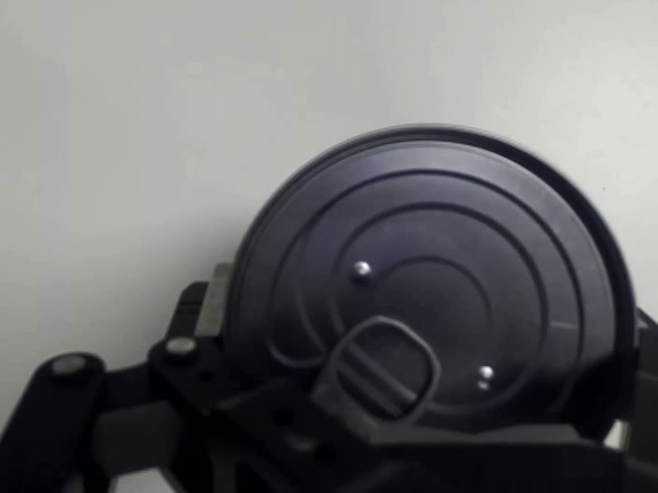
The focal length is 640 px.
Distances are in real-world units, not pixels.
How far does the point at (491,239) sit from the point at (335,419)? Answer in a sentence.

I get 6.2 cm.

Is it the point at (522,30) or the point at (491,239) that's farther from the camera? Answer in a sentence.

My answer is the point at (522,30).

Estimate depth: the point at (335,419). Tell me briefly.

Depth: 9.2 cm.

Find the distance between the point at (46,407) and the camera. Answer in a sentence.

The point at (46,407) sits about 9.9 cm away.

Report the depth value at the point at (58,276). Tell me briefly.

33.9 cm.

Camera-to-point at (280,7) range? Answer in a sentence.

The depth is 33.5 cm.

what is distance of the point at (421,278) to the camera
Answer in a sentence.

It's roughly 13.7 cm from the lens.

